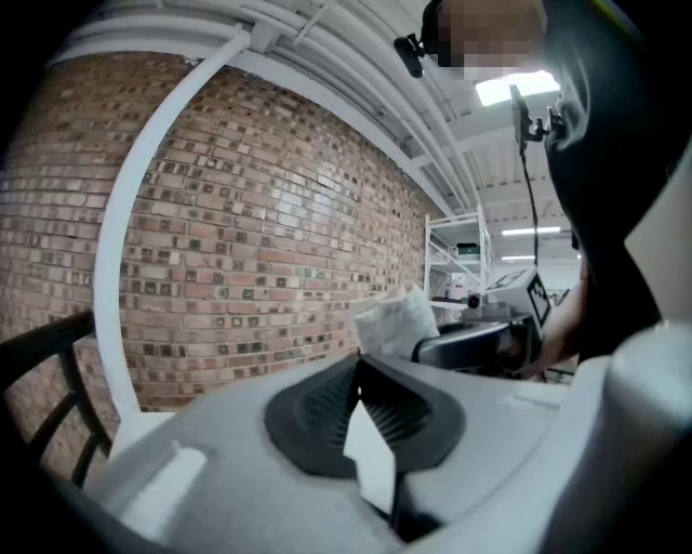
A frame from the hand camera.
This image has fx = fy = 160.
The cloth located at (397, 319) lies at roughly 5.1 inches from the camera.
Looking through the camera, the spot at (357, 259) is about 42.3 inches away.
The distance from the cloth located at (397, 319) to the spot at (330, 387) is 3.0 inches.
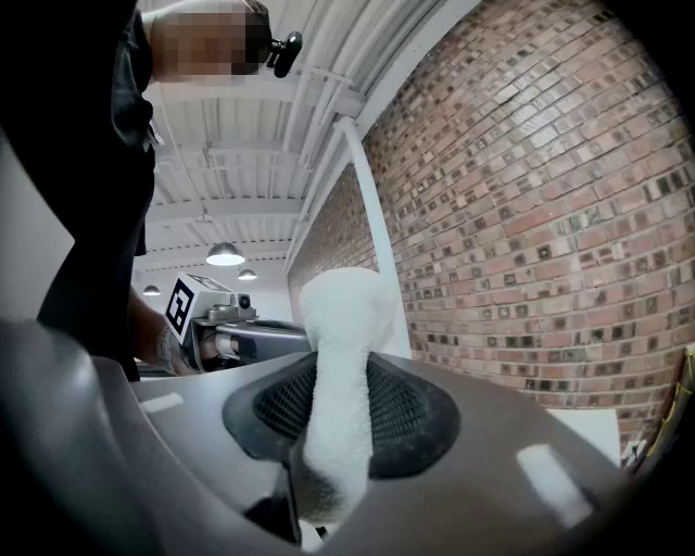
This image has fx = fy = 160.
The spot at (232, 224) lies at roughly 103.5 inches from the camera.
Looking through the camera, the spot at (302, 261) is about 128.8 inches away.
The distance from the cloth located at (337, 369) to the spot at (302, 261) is 131.0 inches.
